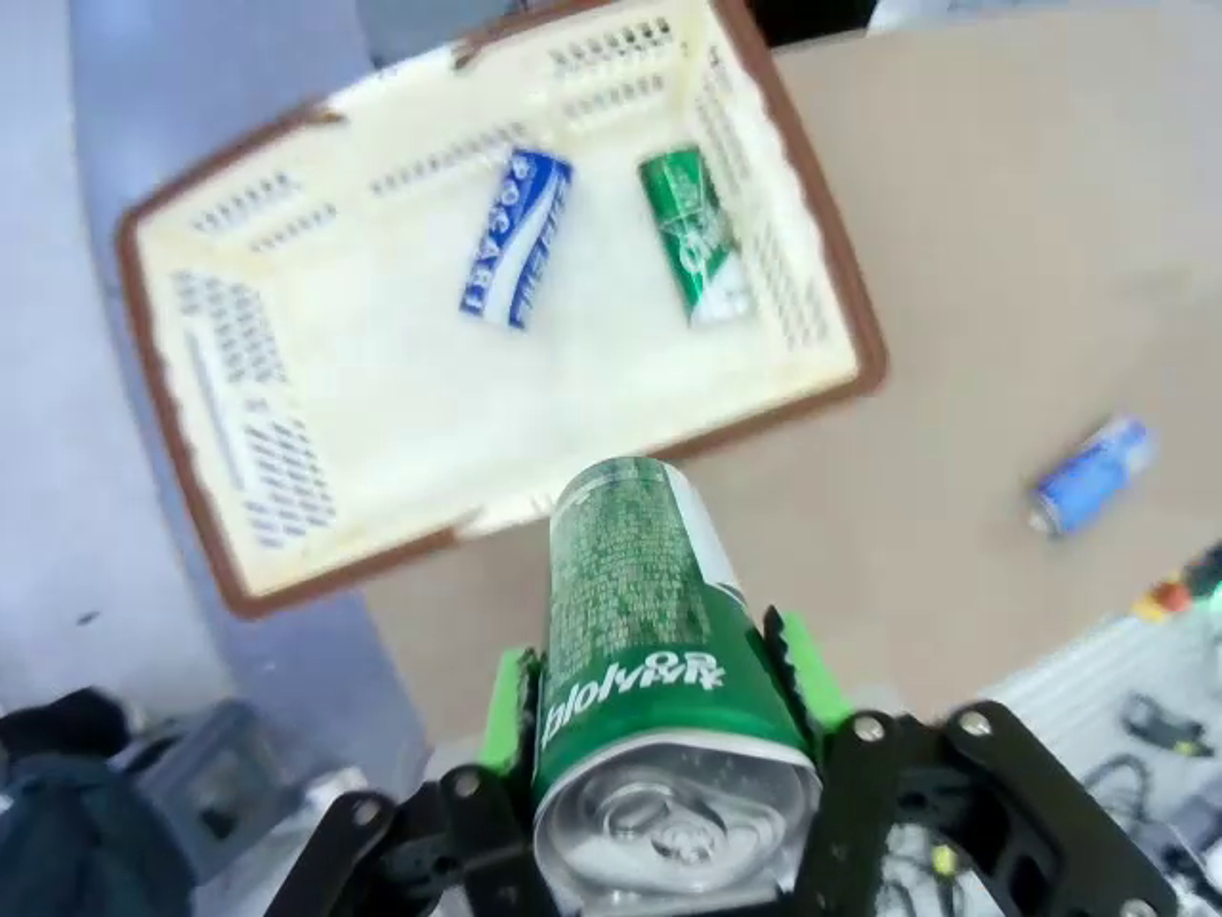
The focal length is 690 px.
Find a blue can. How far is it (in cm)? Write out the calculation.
Pixel: (512, 237)
Edges: (487, 227), (549, 247)
Apparent size = sqrt((549 - 487)^2 + (247 - 227)^2) = 65 px
Actual size: about 4.7 cm
Depth = focal length * actual size / apparent size = 690 * 4.7 / 65 = 49.9 cm
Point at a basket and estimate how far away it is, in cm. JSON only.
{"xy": [174, 442], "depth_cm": 33.5}
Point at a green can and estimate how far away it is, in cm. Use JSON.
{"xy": [642, 631], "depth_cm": 12.5}
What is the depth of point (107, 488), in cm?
117.8
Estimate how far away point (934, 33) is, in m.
0.491
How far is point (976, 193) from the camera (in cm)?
50.9
